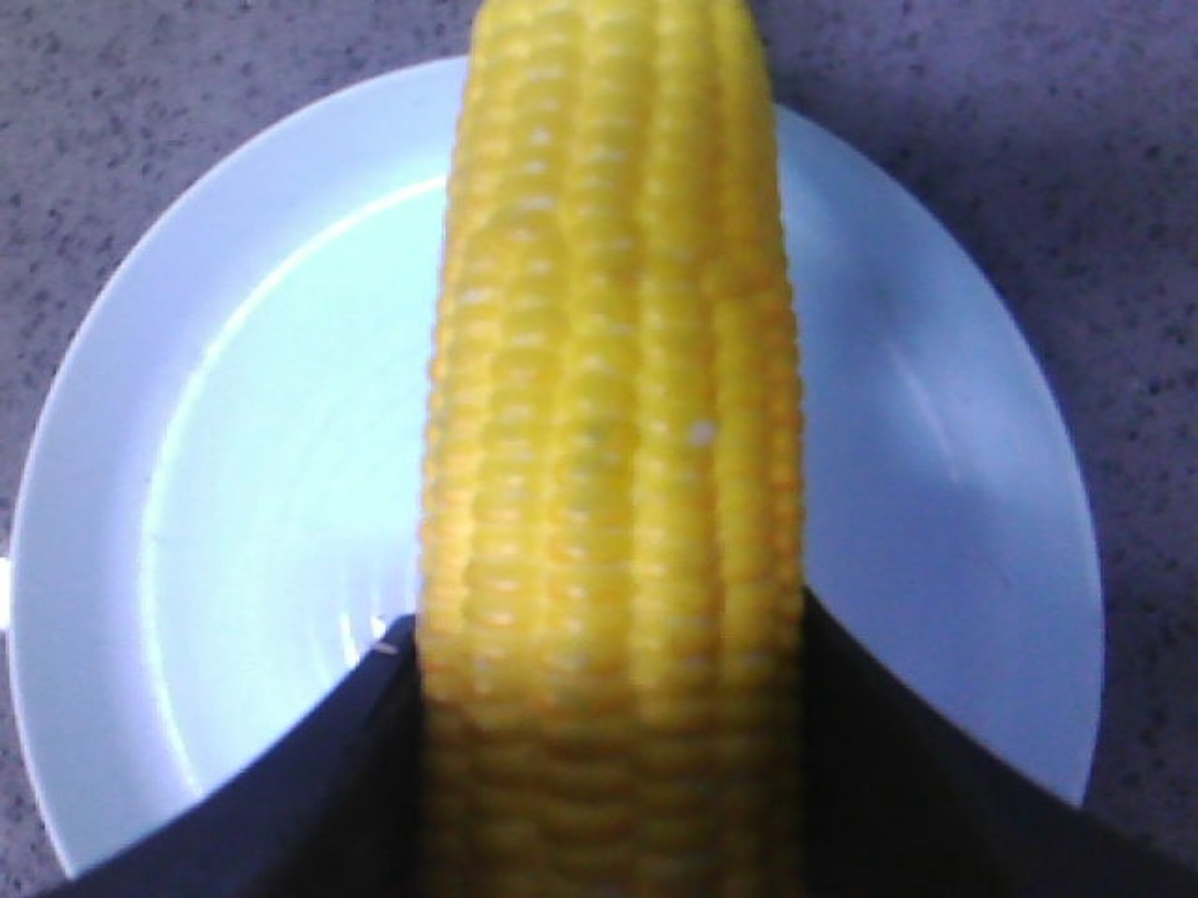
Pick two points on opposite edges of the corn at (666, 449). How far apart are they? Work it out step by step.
Actual size ≈ 3.8 cm
Edges: (427, 449), (798, 449)
Size in pixels = 798 - 427 = 371 px
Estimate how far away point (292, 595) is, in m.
0.178
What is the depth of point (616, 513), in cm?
8.5
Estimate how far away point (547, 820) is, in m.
0.081
